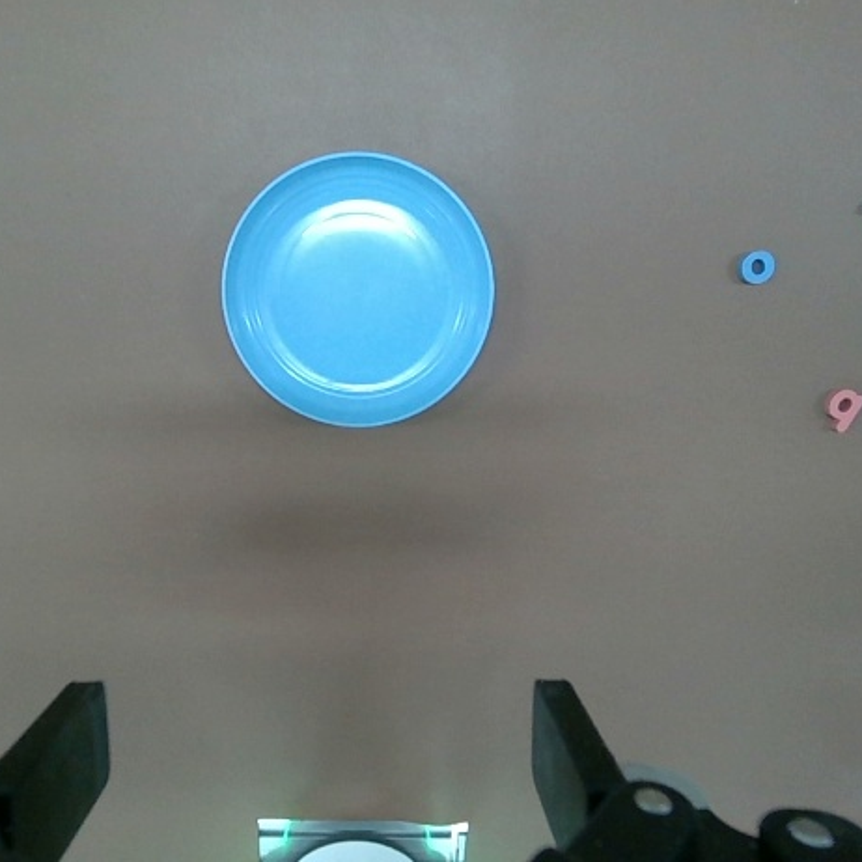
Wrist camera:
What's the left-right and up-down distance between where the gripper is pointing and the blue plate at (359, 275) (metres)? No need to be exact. right: 0.00; up: 0.14
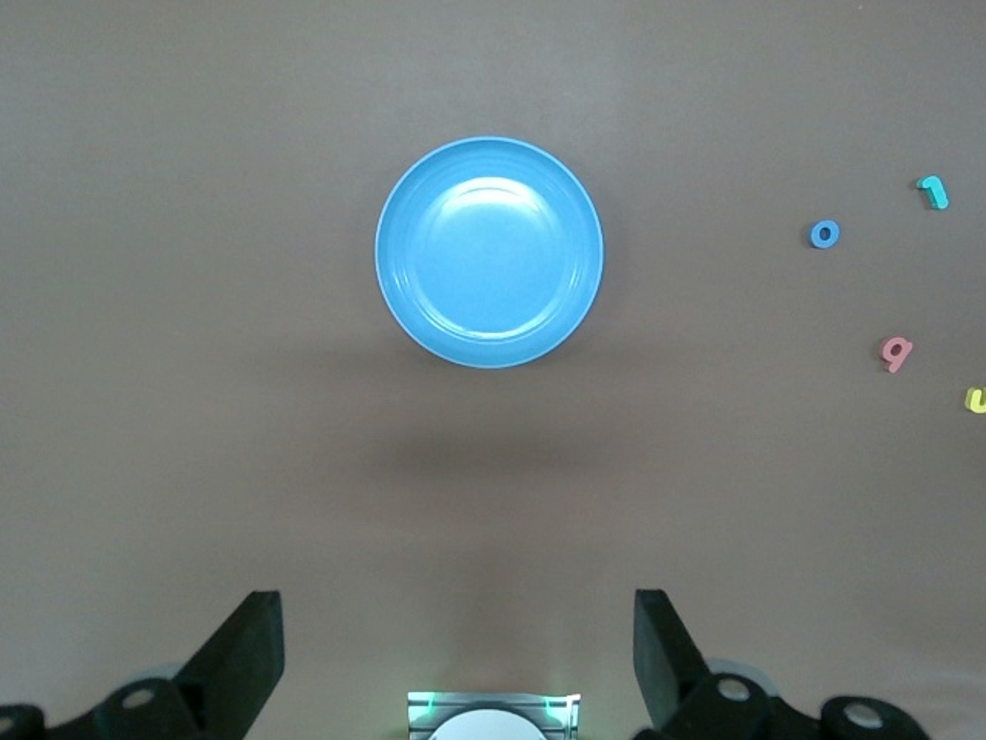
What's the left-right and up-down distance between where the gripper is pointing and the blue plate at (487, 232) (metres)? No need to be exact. right: 0.00; up: 0.16
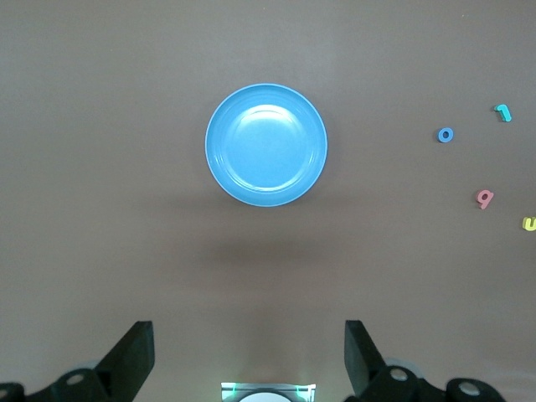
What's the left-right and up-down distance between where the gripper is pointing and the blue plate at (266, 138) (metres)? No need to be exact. right: 0.00; up: 0.14
